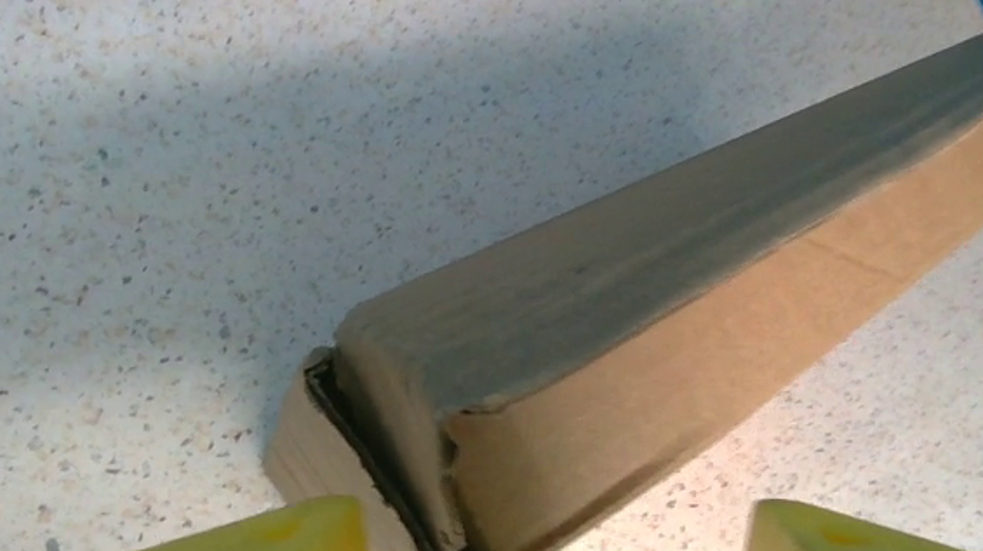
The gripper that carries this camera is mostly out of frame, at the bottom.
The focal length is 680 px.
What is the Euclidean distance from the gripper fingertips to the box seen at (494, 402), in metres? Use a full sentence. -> The Euclidean distance from the gripper fingertips to the box seen at (494, 402) is 0.020 metres.
